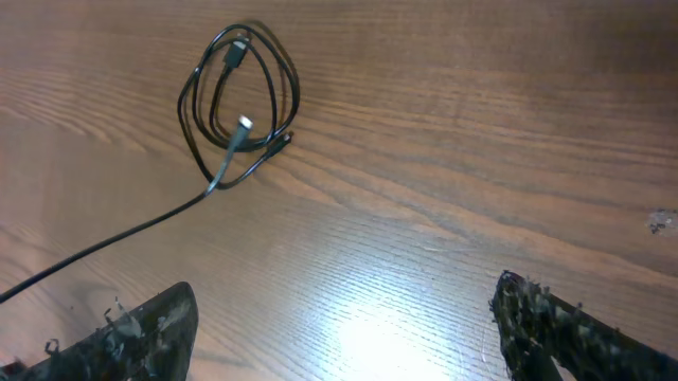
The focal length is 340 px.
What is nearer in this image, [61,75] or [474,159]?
[474,159]

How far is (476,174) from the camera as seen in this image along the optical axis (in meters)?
0.257

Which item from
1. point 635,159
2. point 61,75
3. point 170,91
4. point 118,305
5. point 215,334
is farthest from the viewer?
point 61,75

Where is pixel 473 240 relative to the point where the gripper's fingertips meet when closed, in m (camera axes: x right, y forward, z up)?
(0.103, 0.162, -0.004)

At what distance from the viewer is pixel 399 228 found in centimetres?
28.1

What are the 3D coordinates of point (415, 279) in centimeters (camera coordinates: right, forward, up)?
(6.4, 27.5, -7.3)

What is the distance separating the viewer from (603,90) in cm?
22.4

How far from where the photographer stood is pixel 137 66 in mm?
428

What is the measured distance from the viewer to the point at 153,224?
0.412 metres

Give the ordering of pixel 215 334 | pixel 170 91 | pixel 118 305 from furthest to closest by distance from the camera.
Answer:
pixel 118 305 > pixel 170 91 > pixel 215 334

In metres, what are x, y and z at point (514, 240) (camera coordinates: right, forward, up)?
(0.128, 0.245, -0.037)

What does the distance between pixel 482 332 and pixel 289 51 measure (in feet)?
0.965

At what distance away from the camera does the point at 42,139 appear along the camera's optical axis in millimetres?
525

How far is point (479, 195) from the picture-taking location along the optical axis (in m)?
0.255

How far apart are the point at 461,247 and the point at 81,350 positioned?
245 mm

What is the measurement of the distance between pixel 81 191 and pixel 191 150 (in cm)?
22.4

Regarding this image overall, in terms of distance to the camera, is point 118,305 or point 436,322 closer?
point 436,322

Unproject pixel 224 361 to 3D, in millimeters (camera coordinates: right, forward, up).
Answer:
(-118, 362, -183)

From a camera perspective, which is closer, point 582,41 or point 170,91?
point 582,41

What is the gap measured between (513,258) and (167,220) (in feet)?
1.177

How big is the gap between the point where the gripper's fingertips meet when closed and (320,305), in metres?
0.229

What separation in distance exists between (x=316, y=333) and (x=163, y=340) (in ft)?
0.835

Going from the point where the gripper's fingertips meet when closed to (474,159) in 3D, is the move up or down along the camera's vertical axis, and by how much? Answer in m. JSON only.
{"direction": "up", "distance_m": 0.057}

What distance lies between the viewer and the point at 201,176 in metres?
0.378

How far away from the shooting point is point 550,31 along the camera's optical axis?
237mm

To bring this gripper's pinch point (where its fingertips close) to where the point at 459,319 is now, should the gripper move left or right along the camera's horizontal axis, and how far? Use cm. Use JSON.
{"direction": "right", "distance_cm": 9.4}

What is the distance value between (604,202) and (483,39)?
0.462 feet
